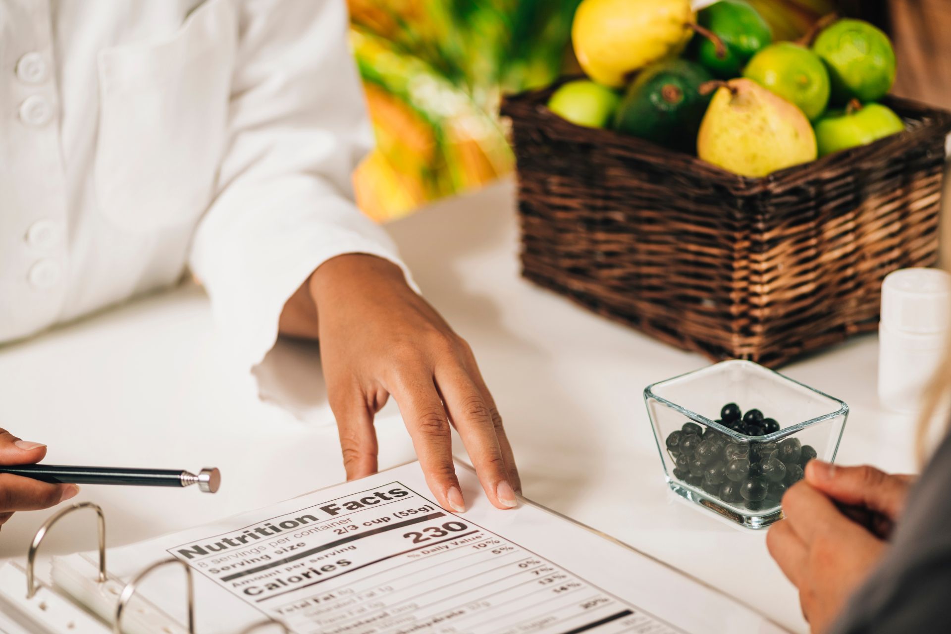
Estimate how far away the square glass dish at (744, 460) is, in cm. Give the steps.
Endpoints: (647, 412), (848, 412)
Actual size ≈ 11.9 cm
Apparent size = 848 - 647 = 201 px
Focal length ≈ 2020 px
Depth = focal length · actual size / apparent size = 2020 · 11.9 / 201 = 119.6 cm
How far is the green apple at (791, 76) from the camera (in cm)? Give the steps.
Endpoints: (753, 56), (827, 104)
Actual size ≈ 6.0 cm
Apparent size = √((827 - 753)² + (104 - 56)²) = 88 px
Depth = focal length · actual size / apparent size = 2020 · 6.0 / 88 = 137.7 cm
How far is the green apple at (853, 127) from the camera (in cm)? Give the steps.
Endpoints: (816, 142), (901, 120)
Actual size ≈ 5.9 cm
Apparent size = √((901 - 816)² + (142 - 120)²) = 88 px
Depth = focal length · actual size / apparent size = 2020 · 5.9 / 88 = 135.4 cm
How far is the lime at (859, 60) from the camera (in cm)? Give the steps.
Endpoints: (845, 19), (845, 103)
Actual size ≈ 5.8 cm
Apparent size = 103 - 19 = 84 px
Depth = focal length · actual size / apparent size = 2020 · 5.8 / 84 = 139.5 cm
